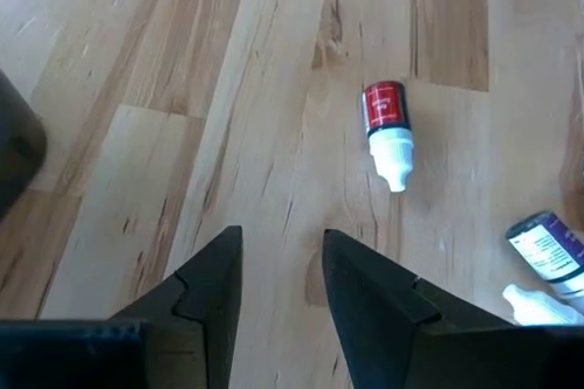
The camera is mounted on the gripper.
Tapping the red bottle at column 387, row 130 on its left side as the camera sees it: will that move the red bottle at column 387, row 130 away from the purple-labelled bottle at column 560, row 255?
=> no
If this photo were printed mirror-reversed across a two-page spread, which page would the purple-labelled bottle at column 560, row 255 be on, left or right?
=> left
